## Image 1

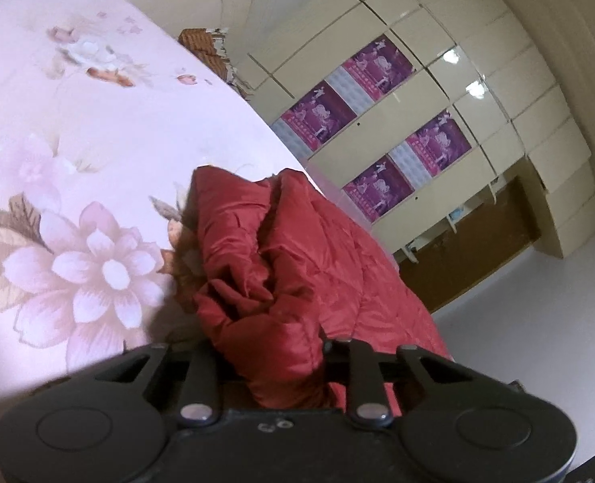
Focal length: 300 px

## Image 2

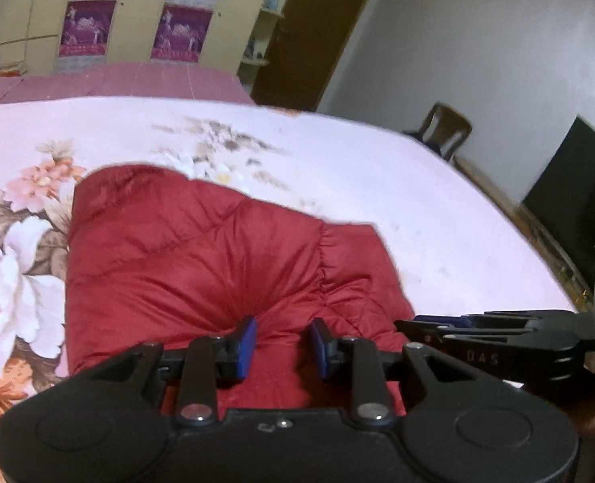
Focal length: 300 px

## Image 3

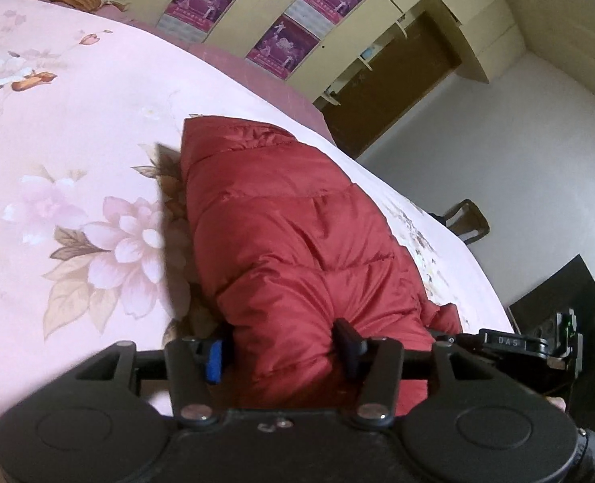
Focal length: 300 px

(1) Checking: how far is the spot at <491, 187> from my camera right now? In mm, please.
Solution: 2231 mm
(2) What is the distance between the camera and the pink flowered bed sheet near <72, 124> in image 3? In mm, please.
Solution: 156 mm
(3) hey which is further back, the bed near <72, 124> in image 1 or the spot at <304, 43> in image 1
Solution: The spot at <304, 43> in image 1
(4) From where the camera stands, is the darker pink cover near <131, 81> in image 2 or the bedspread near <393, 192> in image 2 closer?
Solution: The bedspread
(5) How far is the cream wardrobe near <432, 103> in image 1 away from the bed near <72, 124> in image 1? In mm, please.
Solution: 2386 mm
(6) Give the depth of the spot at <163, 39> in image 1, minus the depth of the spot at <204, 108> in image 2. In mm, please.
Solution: -113 mm
